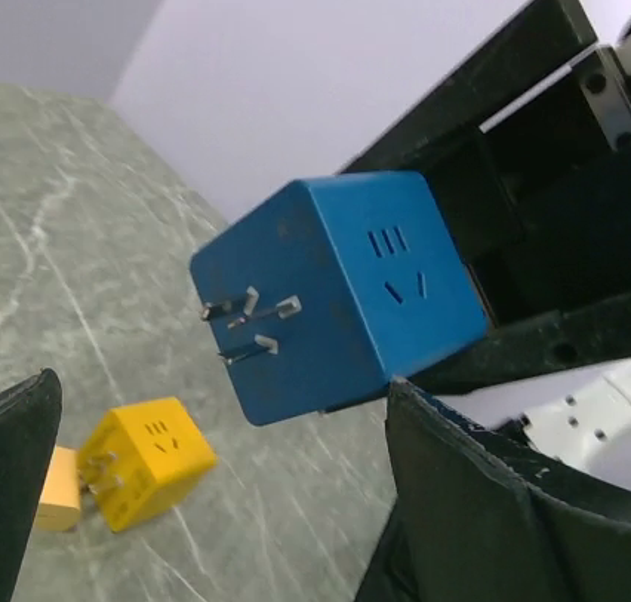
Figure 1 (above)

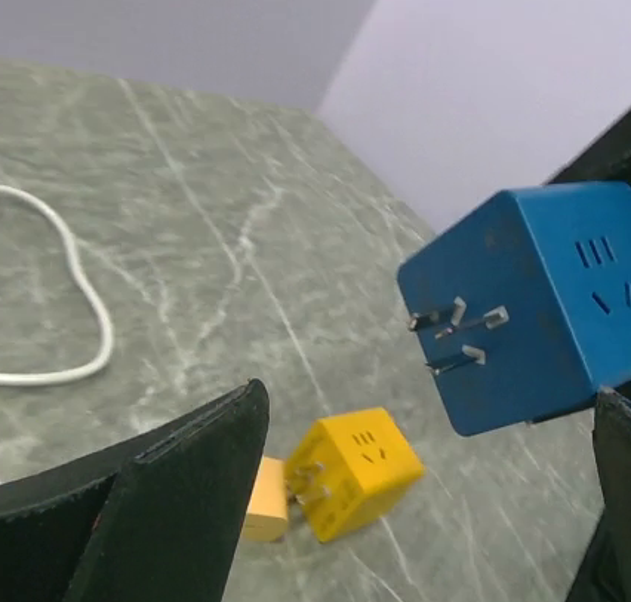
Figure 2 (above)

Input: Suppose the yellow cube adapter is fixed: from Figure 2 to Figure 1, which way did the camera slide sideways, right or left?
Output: Right.
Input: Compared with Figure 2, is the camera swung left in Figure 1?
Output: No.
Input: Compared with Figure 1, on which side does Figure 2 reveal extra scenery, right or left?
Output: Left.
